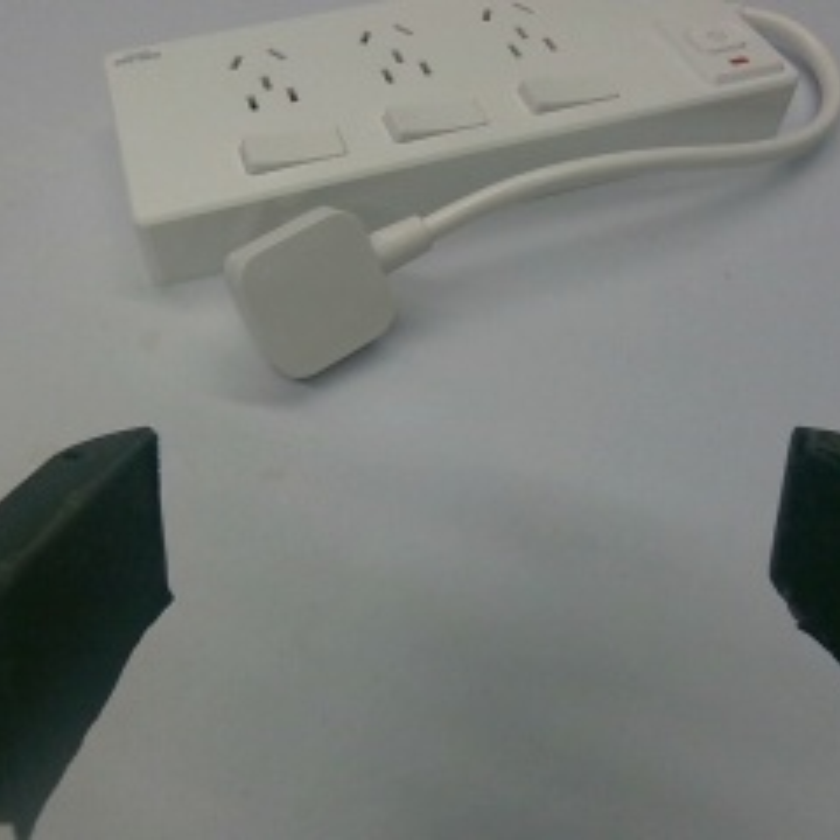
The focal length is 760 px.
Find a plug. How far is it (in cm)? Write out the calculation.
Position in the image: (309, 274)
Edge pixels: (246, 327), (425, 231)
Span in the image = sqrt((425 - 246)**2 + (327 - 231)**2) = 203 px
Physical span ~ 5.4 cm
Depth = focal length * physical span / span in the image = 760 * 5.4 / 203 = 20.2 cm
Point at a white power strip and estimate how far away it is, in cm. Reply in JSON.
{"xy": [407, 113], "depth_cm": 22.7}
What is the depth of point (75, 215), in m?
0.244
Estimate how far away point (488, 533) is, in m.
0.182
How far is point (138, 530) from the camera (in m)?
0.089
